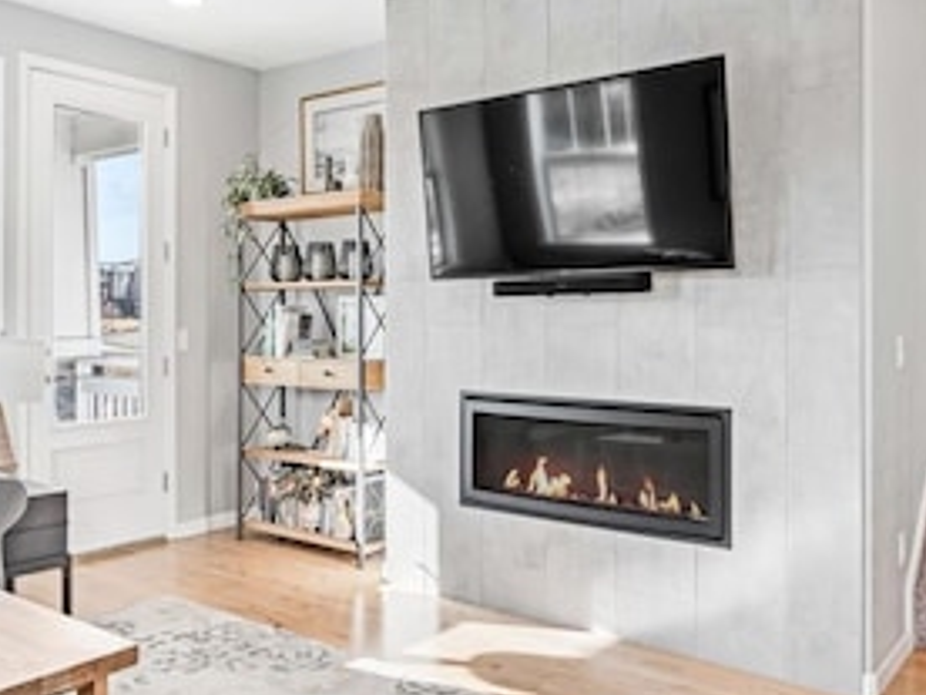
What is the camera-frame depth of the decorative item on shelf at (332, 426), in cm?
492.2
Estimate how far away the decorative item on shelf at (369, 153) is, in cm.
470.7
